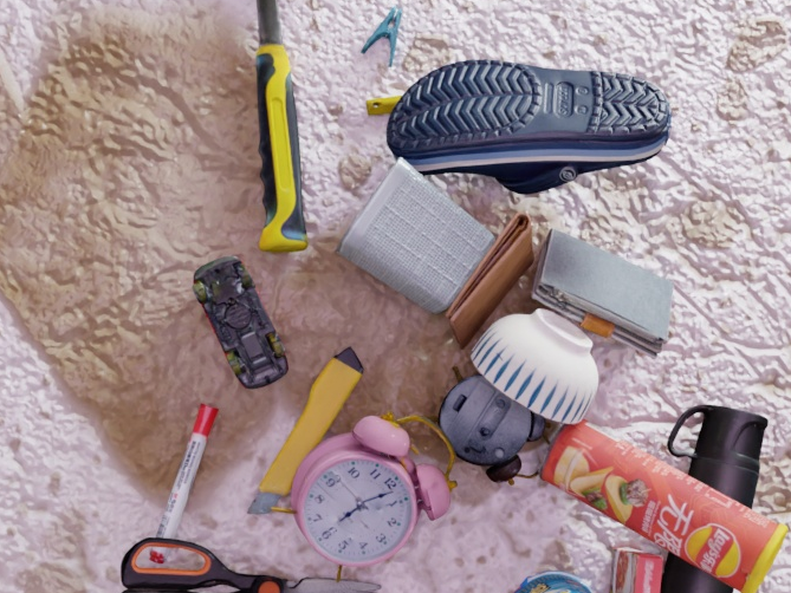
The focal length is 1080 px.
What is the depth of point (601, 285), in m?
0.979
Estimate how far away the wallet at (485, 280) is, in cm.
96.7
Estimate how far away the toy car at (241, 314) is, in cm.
95.5
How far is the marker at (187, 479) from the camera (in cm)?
95.8
